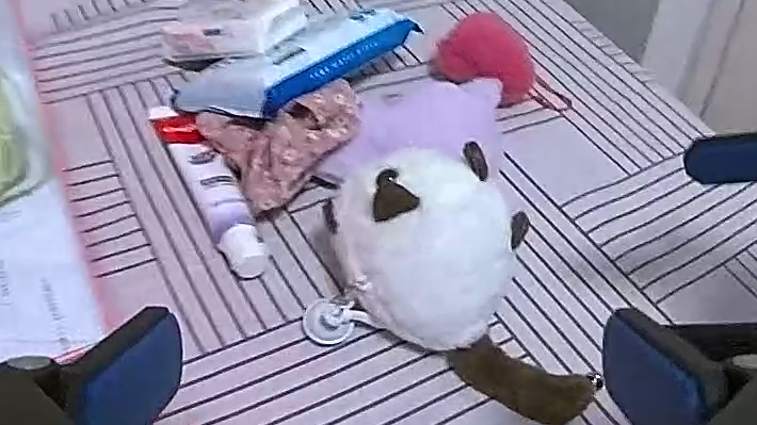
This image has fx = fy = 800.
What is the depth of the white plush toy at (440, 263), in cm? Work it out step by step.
Actual size ≈ 11.5 cm
Opposite edges: (394, 154), (499, 400)
Size in the image = √((499 - 394)² + (400 - 154)²) = 267 px
Depth = focal length × actual size / size in the image = 800 × 11.5 / 267 = 34.5 cm
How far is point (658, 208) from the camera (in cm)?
42.2
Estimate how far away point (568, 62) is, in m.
0.522
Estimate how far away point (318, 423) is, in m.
0.311
